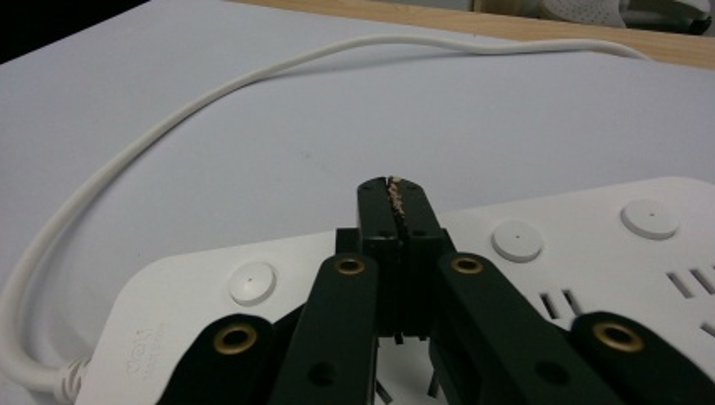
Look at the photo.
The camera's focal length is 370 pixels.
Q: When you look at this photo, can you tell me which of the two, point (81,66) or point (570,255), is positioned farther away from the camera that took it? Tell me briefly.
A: Seen from the camera, of point (81,66) and point (570,255) the further one is point (81,66).
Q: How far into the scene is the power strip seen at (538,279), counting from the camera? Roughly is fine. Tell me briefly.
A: The power strip seen at (538,279) sits 10 centimeters from the camera.
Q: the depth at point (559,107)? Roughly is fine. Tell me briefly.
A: From the viewpoint of this photo, point (559,107) is 21 centimeters away.
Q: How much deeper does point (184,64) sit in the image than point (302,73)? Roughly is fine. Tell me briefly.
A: The depth gap between point (302,73) and the farther point (184,64) is 4 centimeters.
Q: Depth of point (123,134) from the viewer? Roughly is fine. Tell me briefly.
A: From the lens, point (123,134) is about 25 centimeters away.
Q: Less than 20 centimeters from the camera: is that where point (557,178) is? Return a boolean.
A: True
